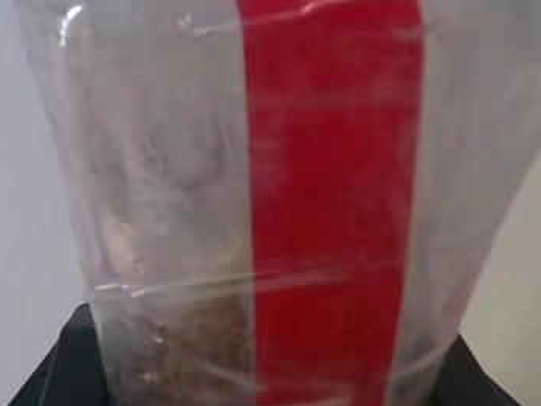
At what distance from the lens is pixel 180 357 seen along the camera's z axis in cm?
5.9

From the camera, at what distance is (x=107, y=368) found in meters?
0.063

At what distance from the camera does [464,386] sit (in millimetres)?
68

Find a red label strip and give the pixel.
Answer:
(318, 185)

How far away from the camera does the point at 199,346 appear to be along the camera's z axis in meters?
0.059

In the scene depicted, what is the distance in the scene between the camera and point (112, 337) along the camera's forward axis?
0.062m
